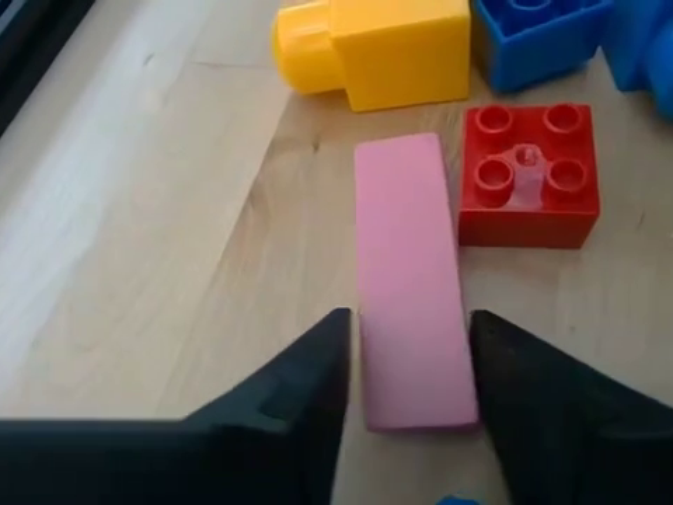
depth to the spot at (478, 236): 11.6 centimeters
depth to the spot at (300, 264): 13.2 centimeters
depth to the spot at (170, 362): 12.9 centimeters
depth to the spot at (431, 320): 10.0 centimeters
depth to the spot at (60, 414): 13.0 centimeters
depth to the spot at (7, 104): 18.6 centimeters
